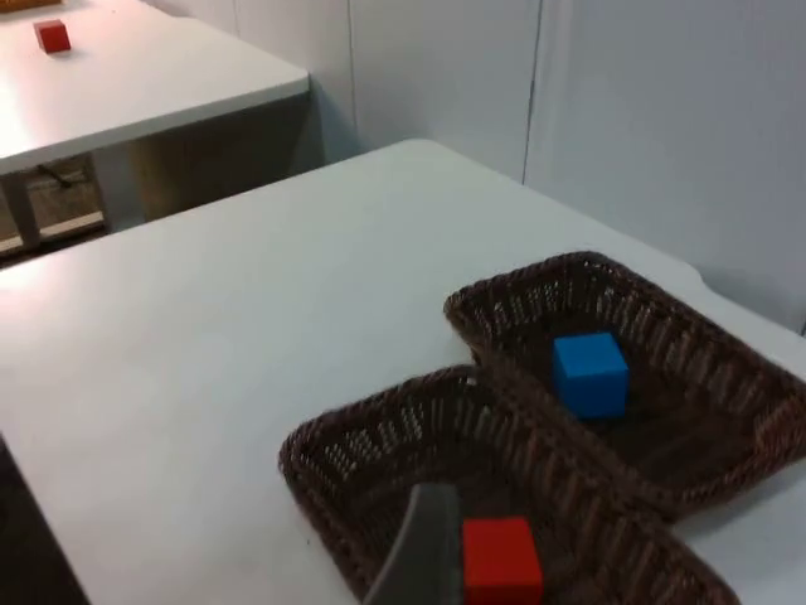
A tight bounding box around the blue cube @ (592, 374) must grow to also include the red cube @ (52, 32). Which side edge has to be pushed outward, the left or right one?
left
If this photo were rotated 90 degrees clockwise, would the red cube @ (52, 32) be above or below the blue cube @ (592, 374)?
above
